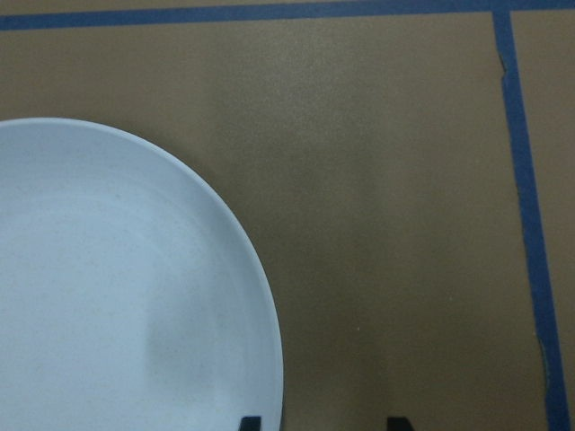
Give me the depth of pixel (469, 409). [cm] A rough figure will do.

~19 cm

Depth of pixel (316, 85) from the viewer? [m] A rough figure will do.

~0.22 m

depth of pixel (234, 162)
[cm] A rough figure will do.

~22 cm

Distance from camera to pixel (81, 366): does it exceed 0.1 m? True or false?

true

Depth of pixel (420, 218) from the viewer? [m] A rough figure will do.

~0.21 m

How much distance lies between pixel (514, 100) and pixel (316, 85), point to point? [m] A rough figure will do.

~0.10 m

